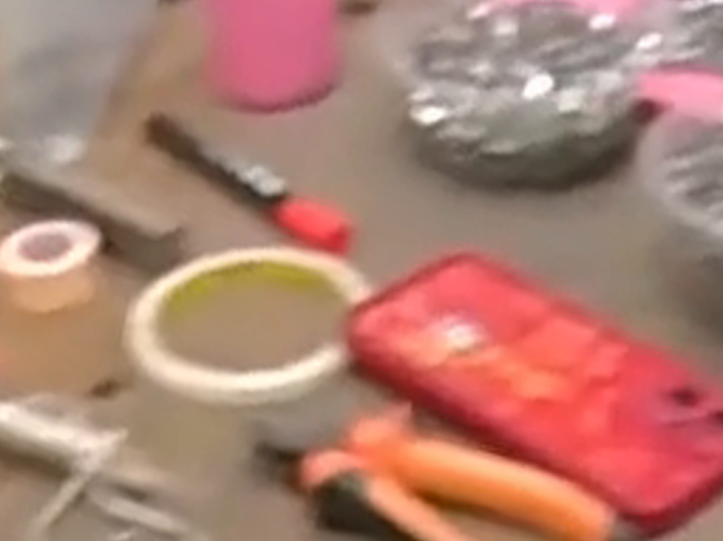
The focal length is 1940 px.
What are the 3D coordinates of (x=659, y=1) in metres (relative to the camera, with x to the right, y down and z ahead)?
(0.146, -0.132, 0.944)

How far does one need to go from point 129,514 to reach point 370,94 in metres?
0.303

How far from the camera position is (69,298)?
805 millimetres

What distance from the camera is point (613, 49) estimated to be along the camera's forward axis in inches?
34.89

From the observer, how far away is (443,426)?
0.696 meters

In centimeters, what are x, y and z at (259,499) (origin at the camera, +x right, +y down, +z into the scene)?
(-3.6, 8.2, 69.2)

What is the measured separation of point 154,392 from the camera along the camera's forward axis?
29.54 inches

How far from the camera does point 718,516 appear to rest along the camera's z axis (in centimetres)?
68.1

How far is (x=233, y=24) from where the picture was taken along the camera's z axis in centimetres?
90.5

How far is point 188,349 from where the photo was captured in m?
0.769

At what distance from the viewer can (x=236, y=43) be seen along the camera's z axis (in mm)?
908

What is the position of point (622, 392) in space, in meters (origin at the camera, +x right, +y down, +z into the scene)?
(0.098, 0.046, 0.721)

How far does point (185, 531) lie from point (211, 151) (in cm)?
25.7

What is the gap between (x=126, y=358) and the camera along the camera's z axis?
0.789m

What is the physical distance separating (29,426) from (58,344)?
7.7cm

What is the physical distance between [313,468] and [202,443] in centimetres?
5.6
